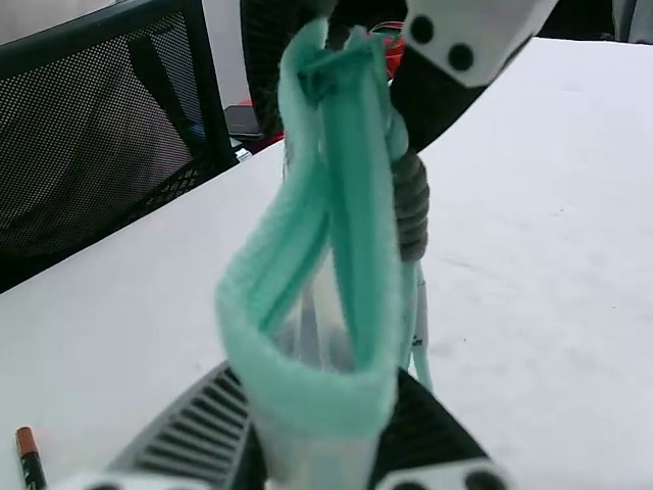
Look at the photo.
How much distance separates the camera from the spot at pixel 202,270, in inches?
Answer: 16.2 inches
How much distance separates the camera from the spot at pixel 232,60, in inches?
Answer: 83.1 inches
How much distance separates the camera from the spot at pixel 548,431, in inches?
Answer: 9.5 inches
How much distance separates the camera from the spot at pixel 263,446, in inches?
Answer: 3.4 inches
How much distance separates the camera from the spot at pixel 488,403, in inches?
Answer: 10.2 inches
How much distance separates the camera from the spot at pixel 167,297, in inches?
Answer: 15.5 inches
